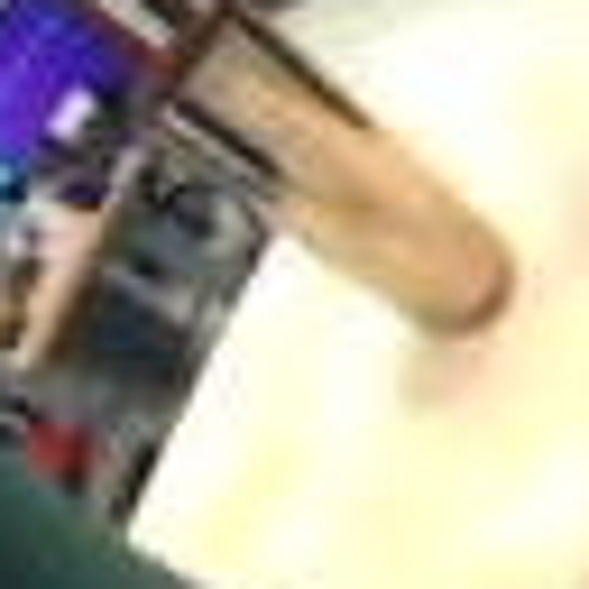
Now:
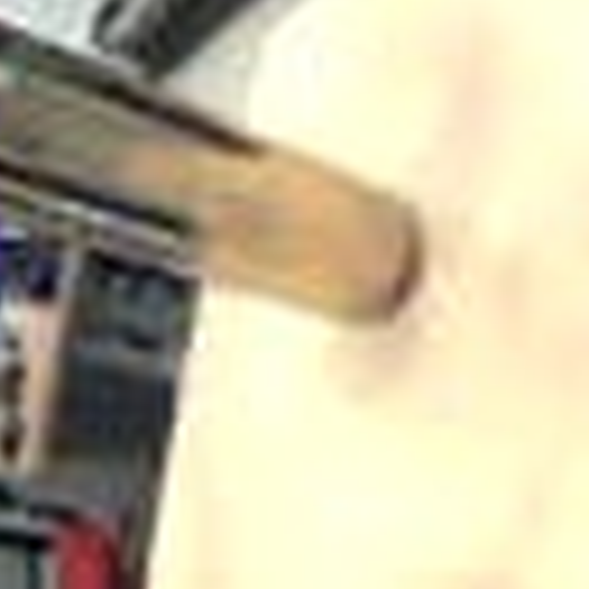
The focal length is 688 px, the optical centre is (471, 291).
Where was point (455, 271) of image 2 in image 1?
[528, 313]
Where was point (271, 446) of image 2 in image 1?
[300, 415]
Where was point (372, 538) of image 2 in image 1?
[385, 524]
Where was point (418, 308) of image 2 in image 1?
[488, 336]
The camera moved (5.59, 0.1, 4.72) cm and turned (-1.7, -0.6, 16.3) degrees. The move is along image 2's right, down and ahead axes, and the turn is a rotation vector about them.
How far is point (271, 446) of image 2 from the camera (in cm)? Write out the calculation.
Match in image 1: (300, 415)
Lens distortion: too large to triangulate
Depth ≈ 55.8 cm
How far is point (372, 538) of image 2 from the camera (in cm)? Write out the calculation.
Match in image 1: (385, 524)
Lens distortion: too large to triangulate
Depth ≈ 43.7 cm
